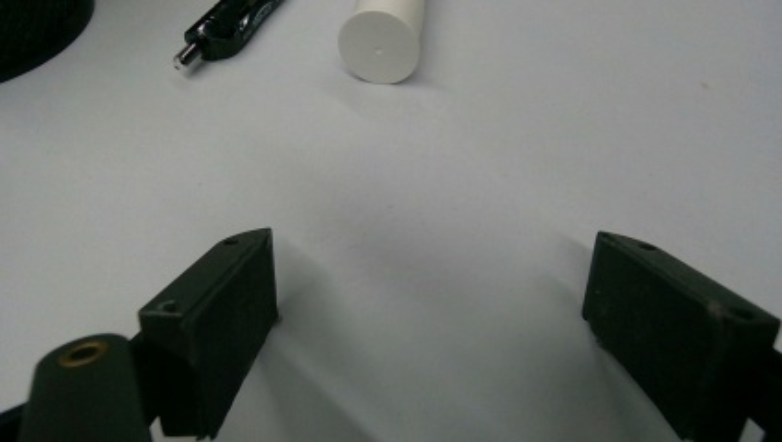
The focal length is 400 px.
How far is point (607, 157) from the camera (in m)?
0.124
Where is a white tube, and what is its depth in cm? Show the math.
Pixel: (380, 32)
Edges: (340, 41), (419, 41)
Apparent size = 419 − 340 = 79 px
True size ≈ 2.5 cm
Distance from the camera = focal length × true size ÷ apparent size = 400 × 2.5 ÷ 79 = 12.7 cm
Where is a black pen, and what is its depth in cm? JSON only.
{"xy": [218, 35], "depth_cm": 14.2}
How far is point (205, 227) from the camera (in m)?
0.103
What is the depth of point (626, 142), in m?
0.126
